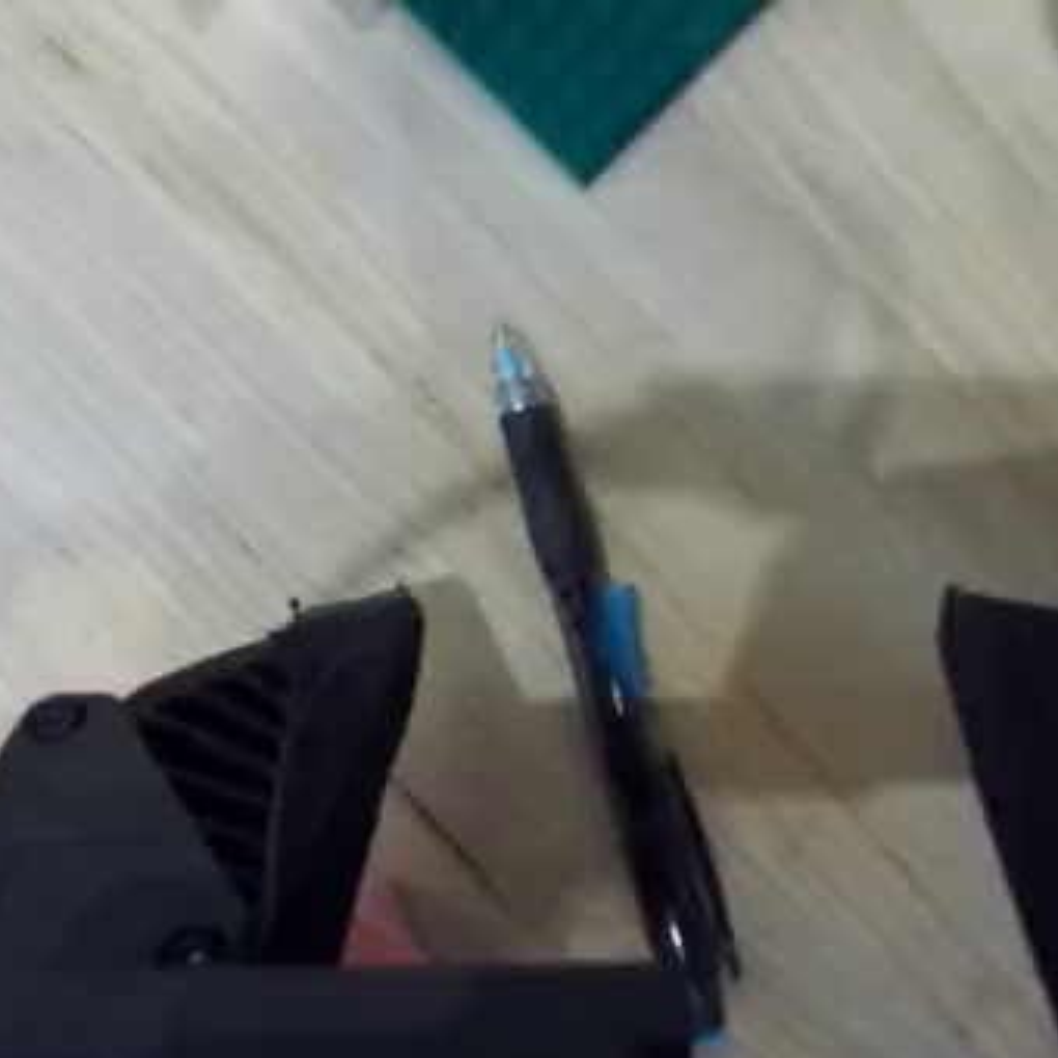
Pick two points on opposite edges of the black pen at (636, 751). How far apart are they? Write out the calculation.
Real span ≈ 14.4 cm
Endpoints: (512, 326), (718, 1031)
Span in pixels = sqrt((718 - 512)^2 + (1031 - 326)^2) = 734 px
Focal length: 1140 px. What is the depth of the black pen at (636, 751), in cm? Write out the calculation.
Distance = focal length * real span / span in pixels = 1140 * 14.4 / 734 = 22.4 cm
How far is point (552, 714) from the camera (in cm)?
22.9
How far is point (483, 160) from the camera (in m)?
0.226
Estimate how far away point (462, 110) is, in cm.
22.6
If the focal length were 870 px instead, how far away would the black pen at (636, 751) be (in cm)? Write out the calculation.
Distance = focal length * real span / span in pixels = 870 * 14.4 / 734 = 17.1 cm
